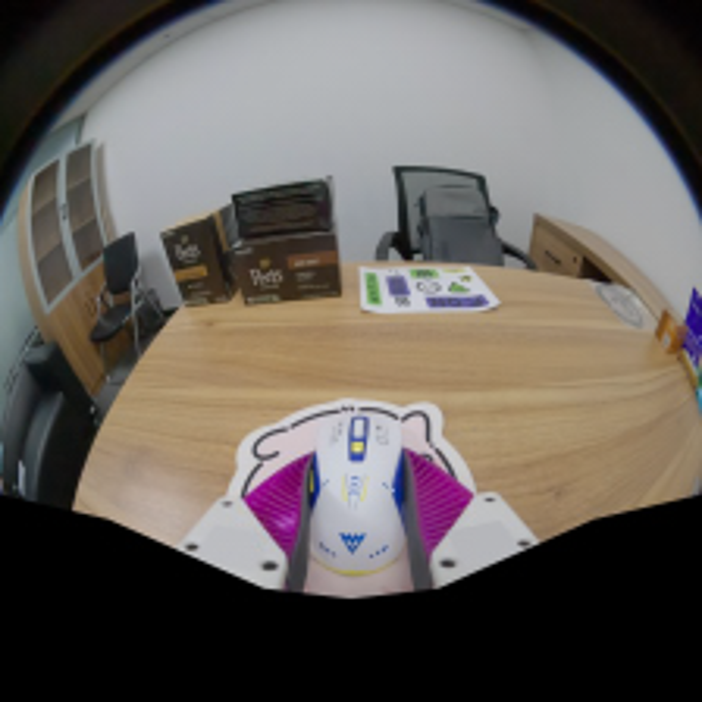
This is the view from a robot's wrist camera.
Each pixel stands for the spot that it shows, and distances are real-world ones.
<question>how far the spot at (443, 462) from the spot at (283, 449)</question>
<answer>Around 5.1in.</answer>
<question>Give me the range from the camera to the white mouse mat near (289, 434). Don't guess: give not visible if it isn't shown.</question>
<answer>Around 8.8in.</answer>
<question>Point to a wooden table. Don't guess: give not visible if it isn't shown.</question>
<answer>(471, 361)</answer>
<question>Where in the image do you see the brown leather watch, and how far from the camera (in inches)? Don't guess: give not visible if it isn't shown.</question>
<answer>not visible</answer>
